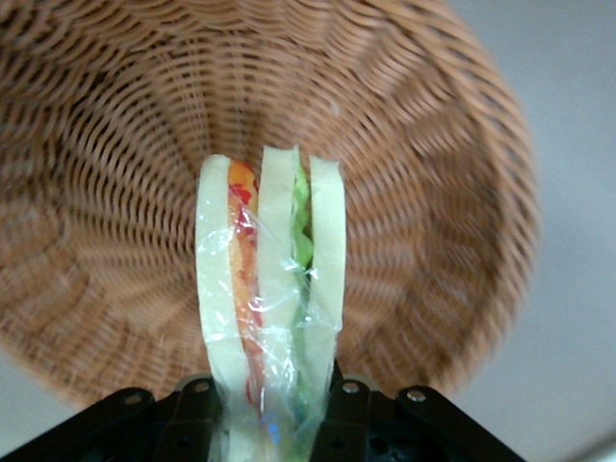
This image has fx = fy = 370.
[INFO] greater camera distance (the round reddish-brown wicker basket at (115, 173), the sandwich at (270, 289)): the round reddish-brown wicker basket
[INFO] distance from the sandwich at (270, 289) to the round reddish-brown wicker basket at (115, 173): 0.14 meters
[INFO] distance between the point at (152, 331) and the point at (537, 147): 0.27 meters
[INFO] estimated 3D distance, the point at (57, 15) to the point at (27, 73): 0.03 meters
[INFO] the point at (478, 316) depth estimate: 0.20 meters
